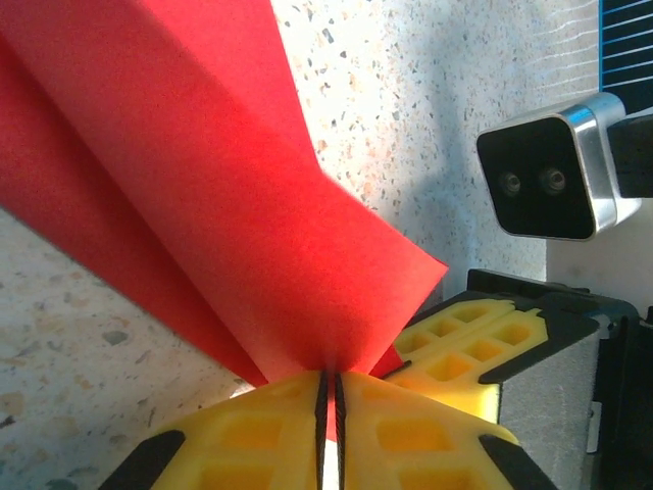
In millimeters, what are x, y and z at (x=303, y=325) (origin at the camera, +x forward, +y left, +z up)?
(85, 5, -17)

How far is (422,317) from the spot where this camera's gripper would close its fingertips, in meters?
0.06

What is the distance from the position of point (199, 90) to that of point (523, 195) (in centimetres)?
11.5

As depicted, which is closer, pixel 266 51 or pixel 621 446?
pixel 266 51

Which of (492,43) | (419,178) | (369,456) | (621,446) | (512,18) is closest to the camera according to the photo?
(369,456)

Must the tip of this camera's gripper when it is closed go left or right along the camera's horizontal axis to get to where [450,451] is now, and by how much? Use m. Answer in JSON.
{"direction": "right", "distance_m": 0.017}

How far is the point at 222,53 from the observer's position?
0.09 metres

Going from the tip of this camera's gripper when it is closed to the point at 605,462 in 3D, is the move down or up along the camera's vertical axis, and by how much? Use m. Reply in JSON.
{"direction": "down", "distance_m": 0.032}

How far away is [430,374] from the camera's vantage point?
11.0 centimetres

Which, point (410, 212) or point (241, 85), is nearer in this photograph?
point (241, 85)

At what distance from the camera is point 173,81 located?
6.7 cm

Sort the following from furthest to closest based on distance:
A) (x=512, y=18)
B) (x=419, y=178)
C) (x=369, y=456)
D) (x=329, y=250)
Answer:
1. (x=512, y=18)
2. (x=419, y=178)
3. (x=329, y=250)
4. (x=369, y=456)

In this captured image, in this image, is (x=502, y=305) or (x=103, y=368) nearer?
(x=103, y=368)

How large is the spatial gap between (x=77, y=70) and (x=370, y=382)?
77 millimetres

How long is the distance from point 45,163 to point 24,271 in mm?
18

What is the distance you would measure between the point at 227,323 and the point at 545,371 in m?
0.08

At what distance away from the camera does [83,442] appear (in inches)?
2.81

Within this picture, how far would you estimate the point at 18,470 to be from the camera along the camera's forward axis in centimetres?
6.5

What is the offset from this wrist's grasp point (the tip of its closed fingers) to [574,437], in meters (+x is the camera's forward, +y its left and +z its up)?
(0.013, -0.066, -0.018)

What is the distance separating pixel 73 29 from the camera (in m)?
0.06

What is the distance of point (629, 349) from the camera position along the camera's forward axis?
0.12 meters

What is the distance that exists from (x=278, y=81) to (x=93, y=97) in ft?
0.15

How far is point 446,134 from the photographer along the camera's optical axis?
175 mm

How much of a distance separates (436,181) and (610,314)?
8.1 centimetres

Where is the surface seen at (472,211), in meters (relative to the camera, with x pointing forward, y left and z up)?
(0.198, -0.073, 0.016)

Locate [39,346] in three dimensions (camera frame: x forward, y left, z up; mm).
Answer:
(66, 48, -17)

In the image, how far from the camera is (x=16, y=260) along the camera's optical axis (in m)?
0.06
